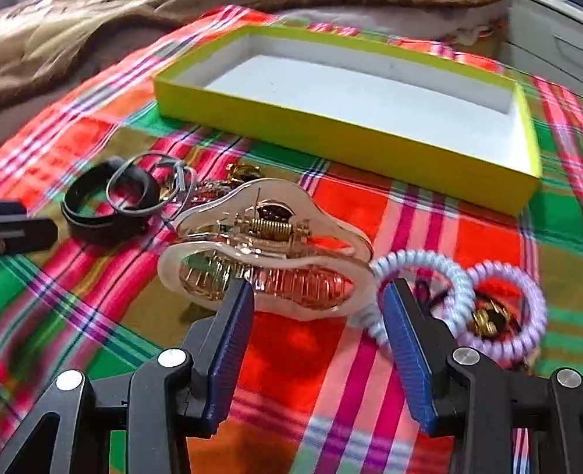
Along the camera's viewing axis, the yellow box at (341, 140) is 0.21 metres out.
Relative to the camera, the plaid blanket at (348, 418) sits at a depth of 0.12 metres.
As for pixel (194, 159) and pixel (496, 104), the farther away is pixel (496, 104).
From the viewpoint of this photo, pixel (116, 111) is 0.27 metres away.
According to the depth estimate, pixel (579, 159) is 0.23 metres from the camera.
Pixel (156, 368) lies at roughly 0.08 metres from the camera.
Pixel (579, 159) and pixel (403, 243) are 0.21 metres apart.
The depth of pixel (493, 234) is 0.18 metres.
